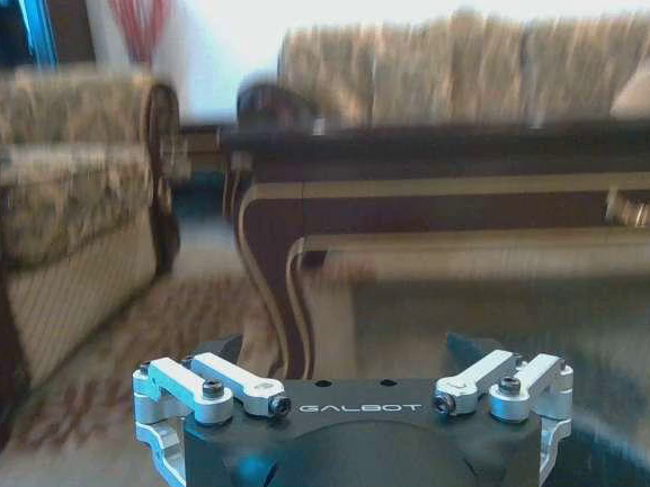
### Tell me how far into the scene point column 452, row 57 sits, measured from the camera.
around 2.29 m

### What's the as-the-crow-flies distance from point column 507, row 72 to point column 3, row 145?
around 2.25 m

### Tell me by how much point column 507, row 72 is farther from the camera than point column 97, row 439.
around 1.55 m

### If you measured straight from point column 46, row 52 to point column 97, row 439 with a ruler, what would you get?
around 2.26 m

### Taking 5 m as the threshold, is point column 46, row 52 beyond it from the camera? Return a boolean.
false

